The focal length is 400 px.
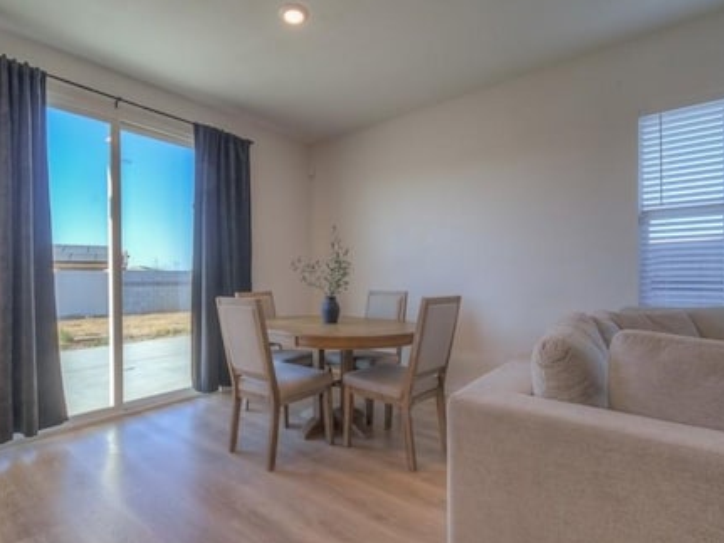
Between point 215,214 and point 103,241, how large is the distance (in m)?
0.93

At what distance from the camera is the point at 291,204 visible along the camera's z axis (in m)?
4.41

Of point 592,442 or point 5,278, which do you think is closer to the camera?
point 592,442

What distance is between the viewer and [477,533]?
1273mm

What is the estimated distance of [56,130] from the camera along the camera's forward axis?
2.62 meters

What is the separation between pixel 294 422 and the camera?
2853 mm

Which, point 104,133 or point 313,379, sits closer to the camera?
point 313,379

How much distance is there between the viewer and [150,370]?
3.16 metres

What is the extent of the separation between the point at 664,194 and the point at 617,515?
2.40m

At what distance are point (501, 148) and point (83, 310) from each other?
3.40 metres

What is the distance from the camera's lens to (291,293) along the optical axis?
4371 millimetres

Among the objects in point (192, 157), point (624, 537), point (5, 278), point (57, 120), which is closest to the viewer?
point (624, 537)

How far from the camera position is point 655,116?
279cm

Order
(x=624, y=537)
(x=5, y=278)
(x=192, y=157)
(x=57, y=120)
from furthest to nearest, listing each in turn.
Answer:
(x=192, y=157), (x=57, y=120), (x=5, y=278), (x=624, y=537)

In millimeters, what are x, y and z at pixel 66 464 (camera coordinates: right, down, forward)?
(-1681, 1096, 2067)

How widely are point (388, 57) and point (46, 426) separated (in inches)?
132

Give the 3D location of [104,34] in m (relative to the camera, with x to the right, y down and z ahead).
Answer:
(-1.63, -1.48, 2.46)

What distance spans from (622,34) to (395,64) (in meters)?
1.43

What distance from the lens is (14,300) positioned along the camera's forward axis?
2.21 metres

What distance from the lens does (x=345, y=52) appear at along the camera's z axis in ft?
9.25

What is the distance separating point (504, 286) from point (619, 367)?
2.13 meters

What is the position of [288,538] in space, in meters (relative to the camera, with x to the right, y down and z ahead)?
(-0.31, 1.09, 1.55)
